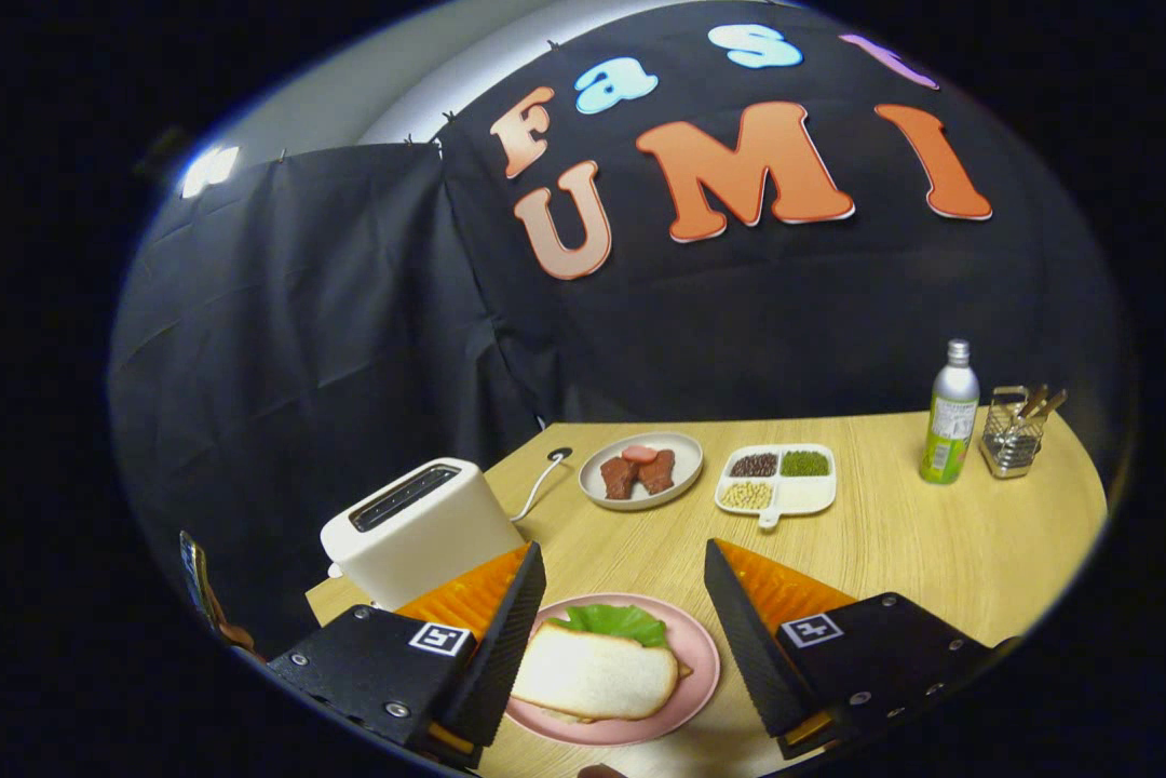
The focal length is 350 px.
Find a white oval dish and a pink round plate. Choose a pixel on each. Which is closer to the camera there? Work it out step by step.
White oval dish: pixel (680, 444), depth ≈ 61.5 cm
Pink round plate: pixel (690, 641), depth ≈ 22.8 cm
Compare the depths: 22.8 < 61.5
Closer: pink round plate
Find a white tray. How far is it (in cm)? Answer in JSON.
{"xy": [800, 493], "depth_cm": 39.4}
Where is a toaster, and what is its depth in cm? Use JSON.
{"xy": [425, 527], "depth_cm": 29.9}
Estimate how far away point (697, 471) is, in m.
0.51
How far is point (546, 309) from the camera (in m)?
1.01
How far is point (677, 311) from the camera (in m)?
0.77
